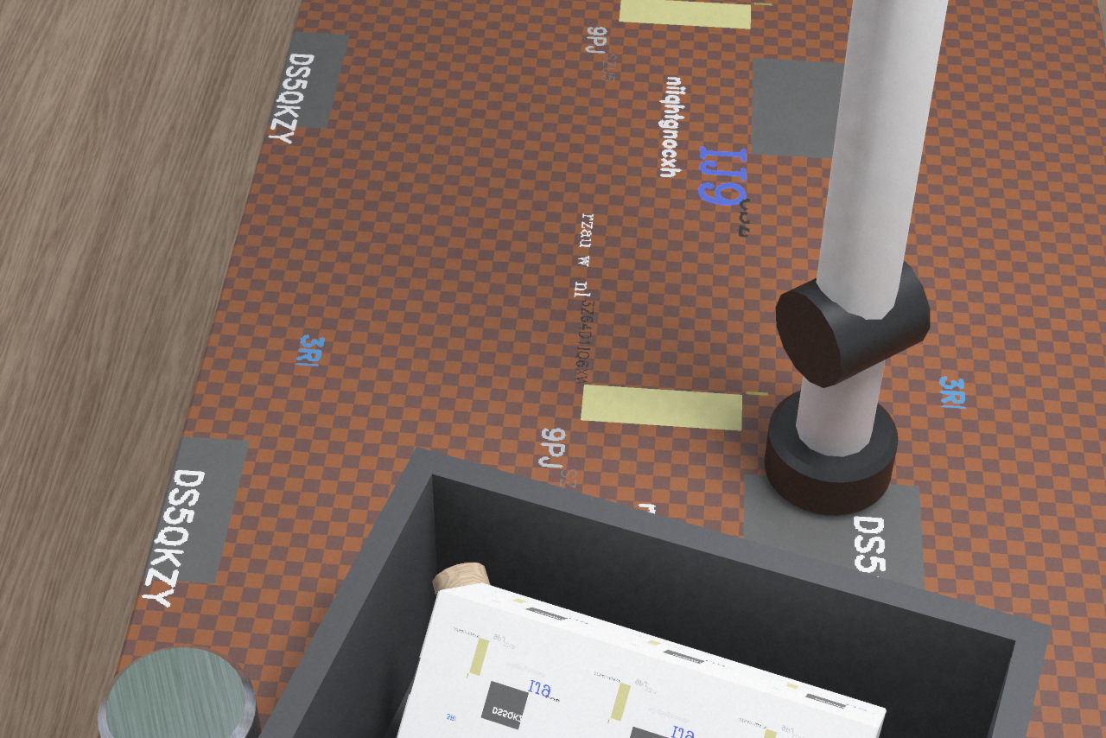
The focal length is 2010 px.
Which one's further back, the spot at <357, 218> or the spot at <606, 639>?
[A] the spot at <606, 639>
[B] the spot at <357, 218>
B
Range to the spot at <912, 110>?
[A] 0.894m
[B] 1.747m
A
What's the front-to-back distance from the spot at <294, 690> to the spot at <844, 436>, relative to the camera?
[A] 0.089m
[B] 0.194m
B
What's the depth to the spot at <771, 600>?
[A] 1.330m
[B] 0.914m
B
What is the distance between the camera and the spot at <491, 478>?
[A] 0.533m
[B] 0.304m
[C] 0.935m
C
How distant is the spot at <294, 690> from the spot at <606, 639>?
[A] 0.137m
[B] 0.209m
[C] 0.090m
A
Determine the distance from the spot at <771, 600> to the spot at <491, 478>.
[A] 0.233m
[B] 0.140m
B
